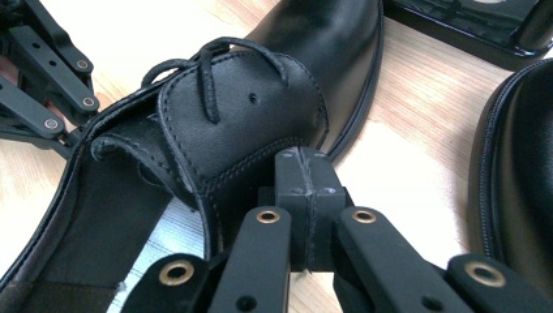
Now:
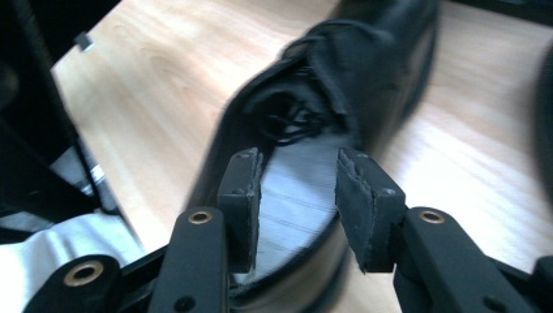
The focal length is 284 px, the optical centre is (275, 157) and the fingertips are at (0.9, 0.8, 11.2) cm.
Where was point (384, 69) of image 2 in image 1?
[281, 116]
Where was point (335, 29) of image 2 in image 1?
[221, 54]
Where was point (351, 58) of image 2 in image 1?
[226, 102]
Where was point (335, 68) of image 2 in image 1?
[193, 120]
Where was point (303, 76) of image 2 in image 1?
[156, 122]
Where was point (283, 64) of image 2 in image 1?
[134, 98]
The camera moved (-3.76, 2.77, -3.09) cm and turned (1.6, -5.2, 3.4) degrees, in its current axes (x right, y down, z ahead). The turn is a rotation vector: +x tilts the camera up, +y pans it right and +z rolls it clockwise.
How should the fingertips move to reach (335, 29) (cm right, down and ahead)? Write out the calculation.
Same point in image 1: (221, 54)
Lens distortion: small
With the camera's turn undone = (221, 54) rotated by (-1.6, 5.2, -3.4) degrees = (242, 67)
Parallax in x = 242 - 335 = -93 px
Pixels from centre = 242 - 275 = -33 px
Depth = (focal length · move right - pixels from centre · move ahead) / parallax = (284 · (-3.76) - (-33) · (-3.09)) / (-93) = (-1067.84 - 101.97) / (-93) = -1169.81 / (-93) = 12.6 cm
Right of the camera = (x - centre x) · depth / focal length = (335 - 275) · 12.6 / 284 = 2.7 cm
Down from the camera = (y - centre y) · depth / focal length = (29 - 157) · 12.6 / 284 = -5.7 cm
Offset = (right, down, depth) - fingertips = (2.7, -5.7, 12.6) - (0.9, 0.8, 11.2) = (1.8, -6.5, 1.4) cm
Between the fingers? no
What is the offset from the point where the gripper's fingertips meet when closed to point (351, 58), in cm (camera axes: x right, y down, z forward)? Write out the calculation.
Same point in image 1: (226, 102)
Lens distortion: small
With the camera's turn undone = (226, 102) rotated by (-1.6, 5.2, -3.4) degrees = (249, 113)
Parallax in x = 249 - 351 = -102 px
Pixels from centre = 249 - 275 = -26 px
Depth = (focal length · move right - pixels from centre · move ahead) / parallax = (284 · (-3.76) - (-26) · (-3.09)) / (-102) = (-1067.84 - 80.34) / (-102) = -1148.18 / (-102) = 11.3 cm
Right of the camera = (x - centre x) · depth / focal length = (351 - 275) · 11.3 / 284 = 3.0 cm
Down from the camera = (y - centre y) · depth / focal length = (58 - 157) · 11.3 / 284 = -3.9 cm
Offset = (right, down, depth) - fingertips = (3.0, -3.9, 11.3) - (0.9, 0.8, 11.2) = (2.1, -4.7, 0.1) cm
Between the fingers? no
